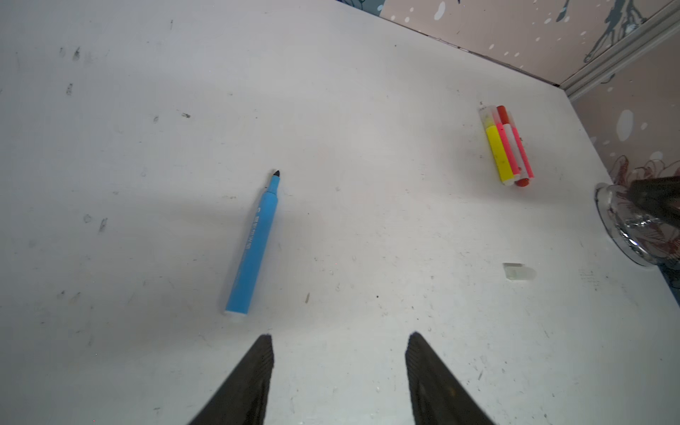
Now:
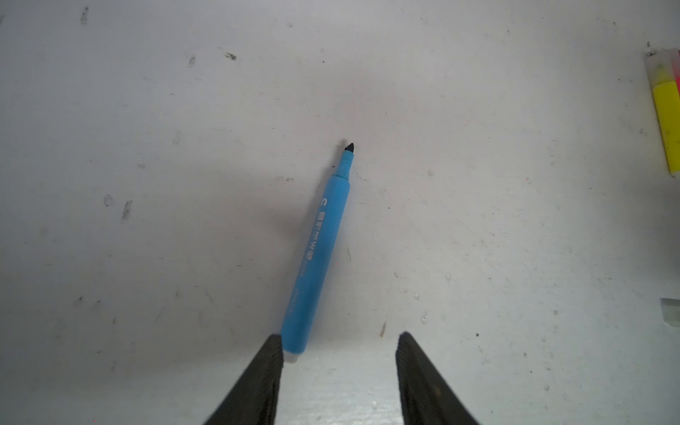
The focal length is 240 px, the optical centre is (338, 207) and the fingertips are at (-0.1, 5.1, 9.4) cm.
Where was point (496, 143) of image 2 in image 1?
[383, 167]
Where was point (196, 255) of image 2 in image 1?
[160, 254]
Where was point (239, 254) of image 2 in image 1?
[194, 251]
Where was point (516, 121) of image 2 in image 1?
[396, 153]
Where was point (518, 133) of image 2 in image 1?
[398, 160]
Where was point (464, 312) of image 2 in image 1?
[367, 281]
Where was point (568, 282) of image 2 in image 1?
[440, 256]
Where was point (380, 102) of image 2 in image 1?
[299, 143]
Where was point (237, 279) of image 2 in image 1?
[193, 270]
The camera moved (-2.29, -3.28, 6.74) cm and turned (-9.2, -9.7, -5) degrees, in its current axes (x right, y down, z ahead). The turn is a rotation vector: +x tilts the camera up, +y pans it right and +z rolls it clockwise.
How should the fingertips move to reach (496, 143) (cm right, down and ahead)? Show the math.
In image 1: (383, 167)
Lens distortion: small
Without the rotation = (383, 167) rotated by (9.2, 9.7, 5) degrees = (435, 129)
Disparity in x = 435 - 496 = -61 px
Pixels from centre = 435 - 338 = 97 px
Depth = (focal length * move right - pixels from centre * move ahead) / disparity = (240 * (-2.29) - 97 * 6.74) / (-61) = (-549.6 - 653.78) / (-61) = -1203.38 / (-61) = 19.7 cm
Right of the camera ≈ 13.0 cm
Down from the camera ≈ -4.9 cm
From the fingertips = (right, down, depth) - fingertips = (13.0, -4.9, 19.7) - (-0.1, 5.1, 9.4) = (13.1, -10.0, 10.3) cm
Between the fingers? no
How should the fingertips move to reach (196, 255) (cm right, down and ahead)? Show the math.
In image 1: (160, 254)
Lens distortion: small
Without the rotation = (160, 254) rotated by (9.2, 9.7, 5) degrees = (217, 200)
Disparity in y = 200 - 255 = -55 px
Pixels from centre = 200 - 207 = -7 px
Depth = (focal length * move down - pixels from centre * move ahead) / disparity = (240 * (-3.28) - (-7) * 6.74) / (-55) = (-787.2 - (-47.18)) / (-55) = -740.02 / (-55) = 13.5 cm
Right of the camera = (x - centre x) * depth / focal length = (196 - 338) * 13.5 / 240 = -8.0 cm
Down from the camera = (y - centre y) * depth / focal length = (255 - 207) * 13.5 / 240 = 2.7 cm
From the fingertips = (right, down, depth) - fingertips = (-8.0, 2.7, 13.5) - (-0.1, 5.1, 9.4) = (-7.9, -2.4, 4.1) cm
Between the fingers? no
